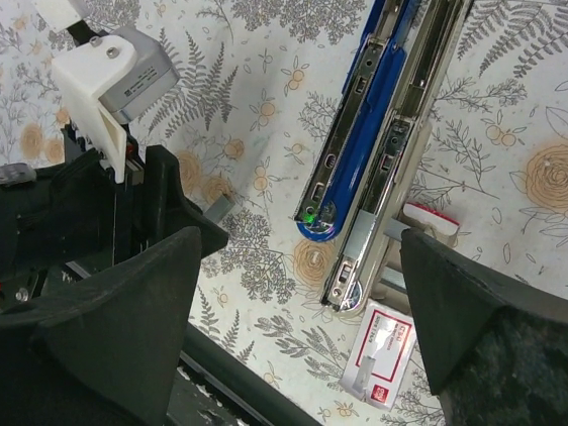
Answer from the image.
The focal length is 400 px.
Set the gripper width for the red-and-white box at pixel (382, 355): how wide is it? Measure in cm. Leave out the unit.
3.6
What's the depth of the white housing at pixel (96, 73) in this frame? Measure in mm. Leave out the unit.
188
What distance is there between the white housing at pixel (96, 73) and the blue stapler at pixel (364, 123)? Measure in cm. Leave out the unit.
17.0
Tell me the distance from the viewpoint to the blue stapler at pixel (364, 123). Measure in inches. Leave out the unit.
11.0
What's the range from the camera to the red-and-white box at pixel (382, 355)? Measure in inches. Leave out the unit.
10.4
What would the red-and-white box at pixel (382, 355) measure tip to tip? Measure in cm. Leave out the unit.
6.5
